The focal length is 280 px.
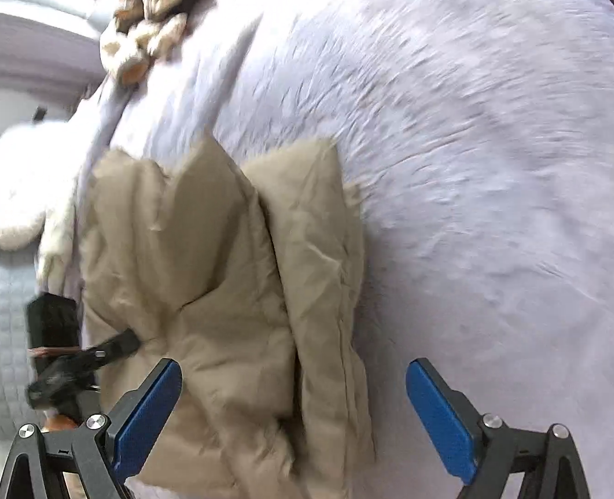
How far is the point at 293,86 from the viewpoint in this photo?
0.28 metres

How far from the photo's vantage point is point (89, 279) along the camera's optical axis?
0.522 feet

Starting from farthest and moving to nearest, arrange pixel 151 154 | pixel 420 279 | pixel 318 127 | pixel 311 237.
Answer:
pixel 151 154 → pixel 318 127 → pixel 420 279 → pixel 311 237

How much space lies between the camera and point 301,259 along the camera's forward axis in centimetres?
14.0

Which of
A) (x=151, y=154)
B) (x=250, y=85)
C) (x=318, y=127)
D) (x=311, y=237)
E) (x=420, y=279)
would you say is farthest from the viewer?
(x=151, y=154)

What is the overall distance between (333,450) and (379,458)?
0.241ft

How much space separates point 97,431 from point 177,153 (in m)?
0.45

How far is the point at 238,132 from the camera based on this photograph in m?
0.32

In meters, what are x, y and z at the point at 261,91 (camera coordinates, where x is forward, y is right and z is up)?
(0.309, -0.052, 0.197)

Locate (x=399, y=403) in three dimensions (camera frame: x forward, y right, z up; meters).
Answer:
(0.170, 0.066, -0.105)

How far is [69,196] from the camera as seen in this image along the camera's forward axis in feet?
1.89

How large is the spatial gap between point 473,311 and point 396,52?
23.5 cm

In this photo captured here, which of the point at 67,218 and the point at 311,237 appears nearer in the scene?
the point at 311,237

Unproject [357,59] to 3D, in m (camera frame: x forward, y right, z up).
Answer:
(0.236, 0.052, 0.193)

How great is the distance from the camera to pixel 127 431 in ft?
0.19

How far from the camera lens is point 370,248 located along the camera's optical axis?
0.677 ft

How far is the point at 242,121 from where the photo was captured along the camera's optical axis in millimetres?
316

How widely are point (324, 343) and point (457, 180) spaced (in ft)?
0.47

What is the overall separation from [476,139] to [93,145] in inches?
35.16

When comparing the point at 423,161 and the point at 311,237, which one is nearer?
the point at 311,237

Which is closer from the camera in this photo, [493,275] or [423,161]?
[493,275]

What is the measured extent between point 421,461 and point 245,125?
0.37m

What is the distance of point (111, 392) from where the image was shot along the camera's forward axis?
15.1cm
